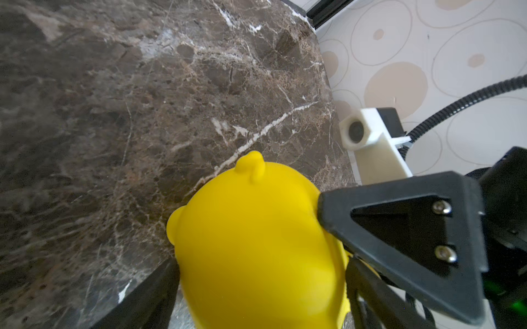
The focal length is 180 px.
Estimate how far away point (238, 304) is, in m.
0.080
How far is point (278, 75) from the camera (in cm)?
26.3
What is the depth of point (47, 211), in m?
0.097
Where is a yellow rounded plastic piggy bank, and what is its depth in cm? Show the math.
Position in the image: (262, 263)
Edges: (180, 272), (325, 231)
Size in the image = √((325 − 180)² + (272 − 231)²) = 151 px
True size ≈ 7.3 cm
Depth = focal length × true size ÷ size in the image = 180 × 7.3 ÷ 151 = 8.7 cm
